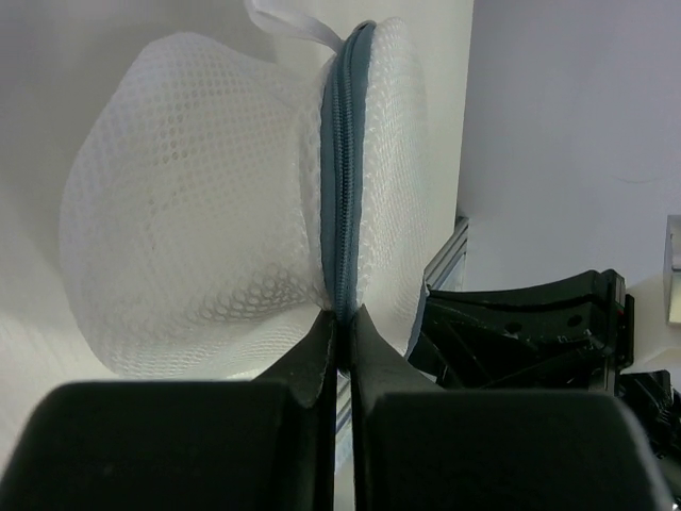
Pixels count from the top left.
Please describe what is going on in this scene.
Two dark gripper fingers are at the bottom of the view, meeting at a bunched white mesh item with a blue-grey zip. The item is in front of a plain pale surface. Black mechanical parts, possibly part of another robot arm, are visible on the right.
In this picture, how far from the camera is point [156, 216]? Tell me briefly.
About 5.9 in from the camera.
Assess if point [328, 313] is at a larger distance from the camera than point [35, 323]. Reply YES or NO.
NO
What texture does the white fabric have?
A fine mesh of small holes
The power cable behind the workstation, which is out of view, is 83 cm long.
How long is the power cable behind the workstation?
83 cm
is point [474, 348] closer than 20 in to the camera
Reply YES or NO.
YES
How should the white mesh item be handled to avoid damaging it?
Grip it gently and avoid snagging the mesh
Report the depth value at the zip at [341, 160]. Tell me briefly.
About 5.0 in.
